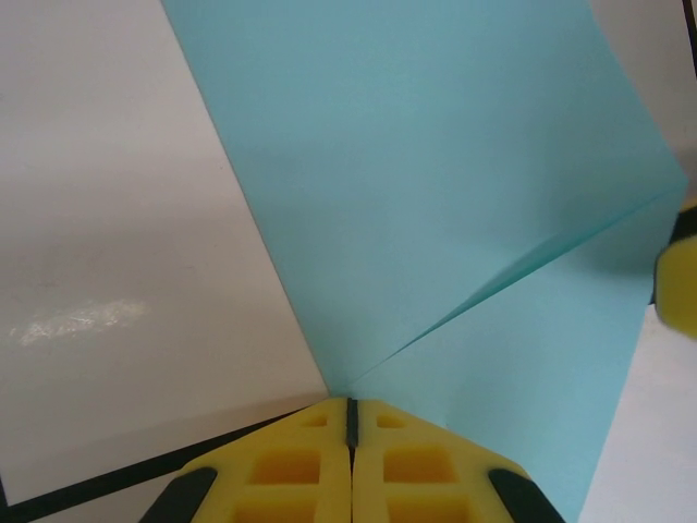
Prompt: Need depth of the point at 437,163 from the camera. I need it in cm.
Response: 10.4 cm.

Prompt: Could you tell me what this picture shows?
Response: Yellow gripper fingers are over a folded light-blue sheet lying on a shiny pale surface, with another yellow and black object at the right edge.

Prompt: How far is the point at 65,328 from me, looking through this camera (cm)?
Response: 8.1 cm.

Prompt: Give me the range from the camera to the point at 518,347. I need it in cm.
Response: 10.6 cm.

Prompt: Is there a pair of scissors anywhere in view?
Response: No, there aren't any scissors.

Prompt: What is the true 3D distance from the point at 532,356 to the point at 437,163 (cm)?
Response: 5.3 cm.

